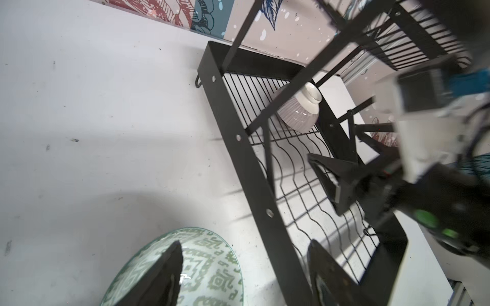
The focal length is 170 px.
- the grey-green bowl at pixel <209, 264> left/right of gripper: left
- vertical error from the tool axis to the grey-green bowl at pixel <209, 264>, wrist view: 11 cm down
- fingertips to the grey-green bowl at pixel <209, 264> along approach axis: 6 cm
